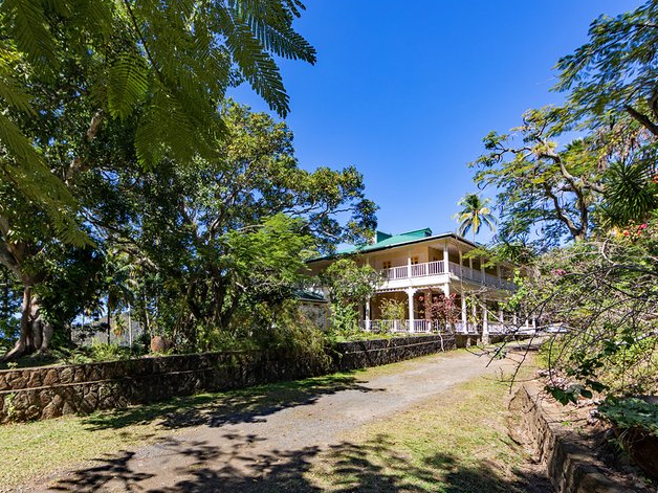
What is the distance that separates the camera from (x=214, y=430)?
5230 mm

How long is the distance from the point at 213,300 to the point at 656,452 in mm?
10364

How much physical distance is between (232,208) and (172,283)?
393 centimetres

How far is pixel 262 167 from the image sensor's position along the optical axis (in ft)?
44.1

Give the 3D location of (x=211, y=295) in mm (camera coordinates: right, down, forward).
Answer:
(-3768, 1581, 11275)

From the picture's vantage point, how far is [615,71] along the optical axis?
22.7 ft

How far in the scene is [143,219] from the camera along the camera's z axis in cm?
874

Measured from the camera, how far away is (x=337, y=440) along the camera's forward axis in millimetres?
4779

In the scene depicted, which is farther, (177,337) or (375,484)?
(177,337)

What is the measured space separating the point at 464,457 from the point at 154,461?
3.67 meters

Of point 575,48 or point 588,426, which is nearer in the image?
point 588,426

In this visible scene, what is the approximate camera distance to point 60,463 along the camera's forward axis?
4.08m

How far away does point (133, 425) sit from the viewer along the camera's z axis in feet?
18.1

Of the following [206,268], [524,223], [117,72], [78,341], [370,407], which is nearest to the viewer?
[117,72]

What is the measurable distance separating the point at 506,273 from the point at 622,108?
19.2 m

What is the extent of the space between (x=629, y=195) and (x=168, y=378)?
9.45m

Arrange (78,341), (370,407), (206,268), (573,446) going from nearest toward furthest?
(573,446) → (370,407) → (206,268) → (78,341)

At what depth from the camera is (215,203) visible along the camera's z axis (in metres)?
12.2

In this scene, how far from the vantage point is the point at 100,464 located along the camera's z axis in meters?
4.05

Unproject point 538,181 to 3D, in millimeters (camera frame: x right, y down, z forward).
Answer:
(7034, -2183, 11426)

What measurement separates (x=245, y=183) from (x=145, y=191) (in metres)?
4.84

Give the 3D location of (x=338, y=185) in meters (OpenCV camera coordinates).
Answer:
(0.44, -2.60, 14.86)

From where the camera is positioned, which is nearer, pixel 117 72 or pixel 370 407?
pixel 117 72
